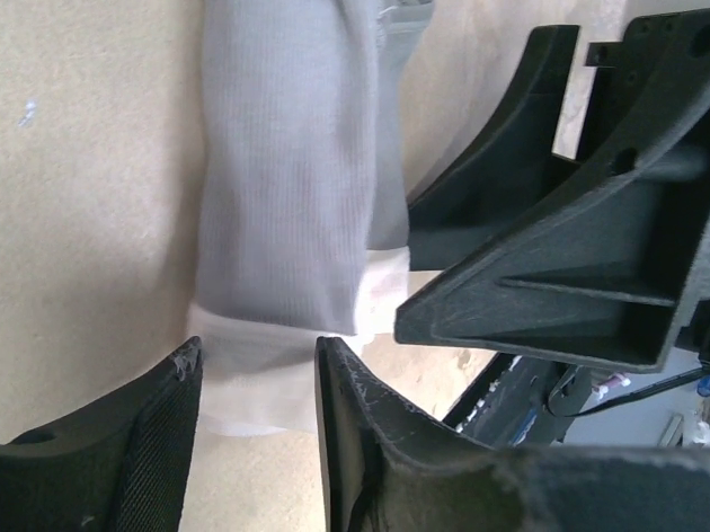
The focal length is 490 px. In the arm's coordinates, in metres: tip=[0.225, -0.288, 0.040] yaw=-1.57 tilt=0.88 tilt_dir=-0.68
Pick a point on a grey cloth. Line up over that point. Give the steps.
Grey cloth: pixel (309, 50)
Spot straight below the gripper: (256, 341)
Gap right in the picture ~ 0.021 m
Gap up in the picture ~ 0.090 m
Picture right, in the arm's axes = (cos(yaw), sin(yaw)) = (cos(-1.57), sin(-1.57)) = (0.001, -1.000)
Picture up, in the arm's axes = (-sin(yaw), cos(yaw)) = (1.000, 0.001)
Move = gap right * picture right + gap up * picture up = 0.021 * (0.001, -1.000) + 0.090 * (1.000, 0.001) = (0.090, -0.021) m
Target = tip + move = (0.225, -0.288) + (0.090, -0.021) = (0.315, -0.309) m
Length of the move = sqrt(0.090**2 + (-0.021)**2) = 0.092 m
Lined up before the move (within 0.02 m)? 0.092 >= 0.02, so no
